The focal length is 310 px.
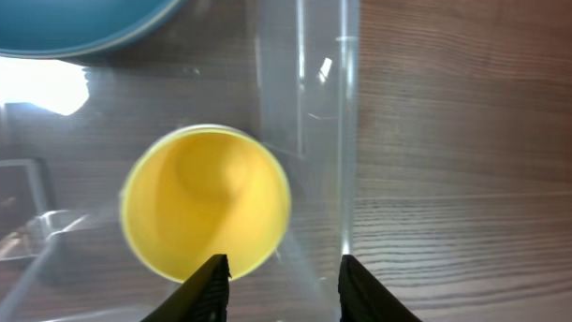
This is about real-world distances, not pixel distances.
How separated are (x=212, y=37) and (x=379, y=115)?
15.5 centimetres

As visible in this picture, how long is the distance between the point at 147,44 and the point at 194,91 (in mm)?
45

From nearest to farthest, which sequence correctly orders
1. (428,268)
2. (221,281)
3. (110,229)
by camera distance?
1. (221,281)
2. (110,229)
3. (428,268)

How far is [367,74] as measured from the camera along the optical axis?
10.28 inches

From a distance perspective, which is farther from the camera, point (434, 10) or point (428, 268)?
point (428, 268)

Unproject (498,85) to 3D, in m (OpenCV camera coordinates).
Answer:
(0.207, -0.074, 0.294)

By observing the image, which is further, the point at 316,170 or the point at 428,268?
the point at 428,268

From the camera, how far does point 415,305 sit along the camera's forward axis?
334 mm

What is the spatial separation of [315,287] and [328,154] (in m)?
0.13

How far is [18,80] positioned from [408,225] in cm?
34.5

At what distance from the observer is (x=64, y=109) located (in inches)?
8.50

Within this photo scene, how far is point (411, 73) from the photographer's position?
0.886 ft

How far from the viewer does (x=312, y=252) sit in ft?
0.95

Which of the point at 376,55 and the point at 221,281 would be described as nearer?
the point at 221,281

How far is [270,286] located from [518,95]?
0.31m

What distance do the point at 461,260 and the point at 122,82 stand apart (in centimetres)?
37.4

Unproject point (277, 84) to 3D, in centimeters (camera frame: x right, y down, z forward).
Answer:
(-0.7, -6.2, 24.6)

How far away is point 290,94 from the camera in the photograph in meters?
0.25

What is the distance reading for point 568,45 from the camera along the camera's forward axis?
30.2 cm

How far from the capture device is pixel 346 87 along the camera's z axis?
26.0 cm

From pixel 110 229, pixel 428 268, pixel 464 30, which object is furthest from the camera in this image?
pixel 428 268

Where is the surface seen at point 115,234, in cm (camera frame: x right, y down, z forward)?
(-13.8, 5.9, 24.4)

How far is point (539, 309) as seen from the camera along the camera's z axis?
0.39 m
